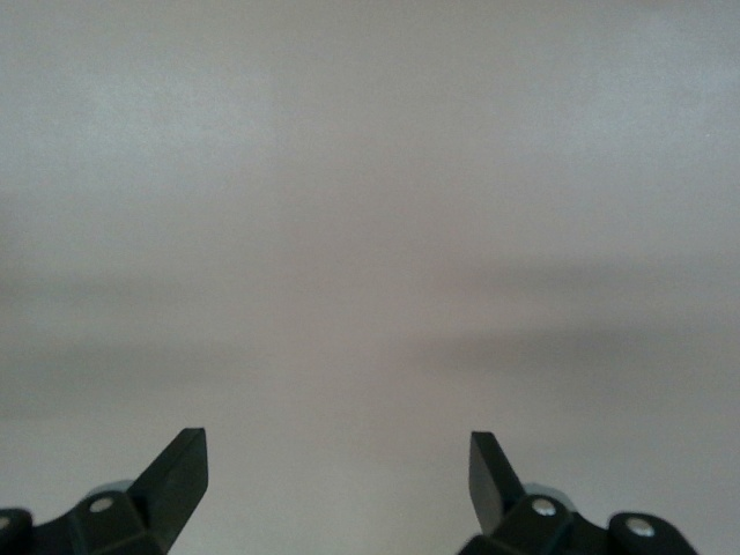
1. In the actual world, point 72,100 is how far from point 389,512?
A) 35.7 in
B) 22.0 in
B
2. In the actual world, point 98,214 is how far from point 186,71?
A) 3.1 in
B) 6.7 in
B
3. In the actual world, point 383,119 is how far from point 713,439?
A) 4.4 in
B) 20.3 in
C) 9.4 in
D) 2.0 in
B
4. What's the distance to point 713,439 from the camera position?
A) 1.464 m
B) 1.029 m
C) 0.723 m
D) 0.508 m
D
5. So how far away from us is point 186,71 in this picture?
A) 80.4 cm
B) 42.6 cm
B
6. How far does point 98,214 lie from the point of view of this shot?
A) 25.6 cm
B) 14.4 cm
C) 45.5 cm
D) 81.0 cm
C
